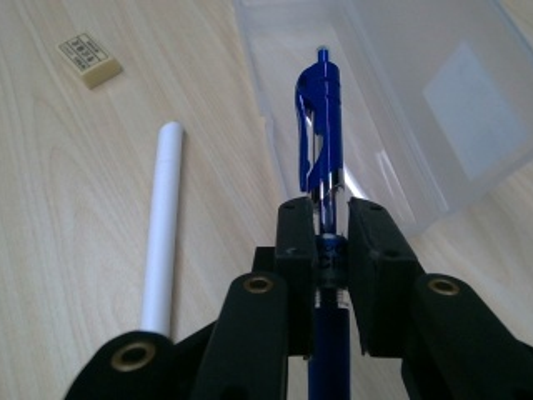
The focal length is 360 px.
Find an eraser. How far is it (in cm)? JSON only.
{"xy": [95, 65], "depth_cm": 21.3}
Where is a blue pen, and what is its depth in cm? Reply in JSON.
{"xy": [318, 105], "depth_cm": 10.5}
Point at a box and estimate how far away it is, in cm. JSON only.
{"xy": [458, 107], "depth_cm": 16.4}
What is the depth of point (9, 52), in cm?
23.0
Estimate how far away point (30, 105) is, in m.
0.212
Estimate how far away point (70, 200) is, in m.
0.188
